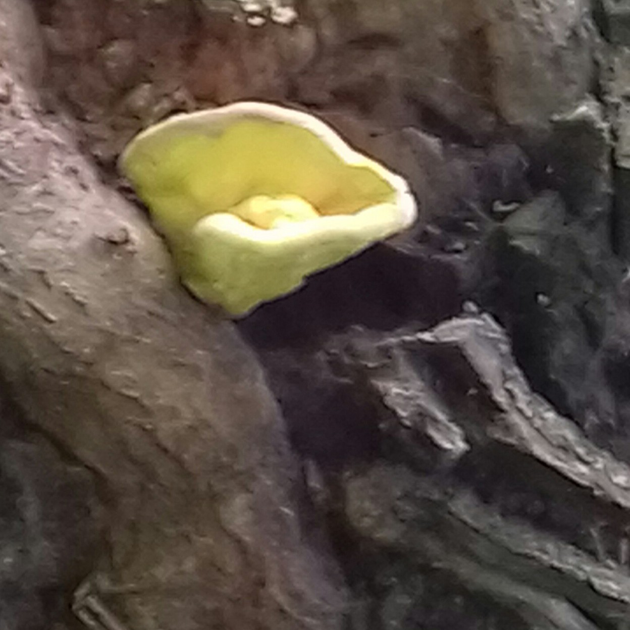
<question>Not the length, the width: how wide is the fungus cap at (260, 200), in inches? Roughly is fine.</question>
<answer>4in</answer>
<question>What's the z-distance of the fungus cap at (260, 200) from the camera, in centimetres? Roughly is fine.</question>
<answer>77cm</answer>
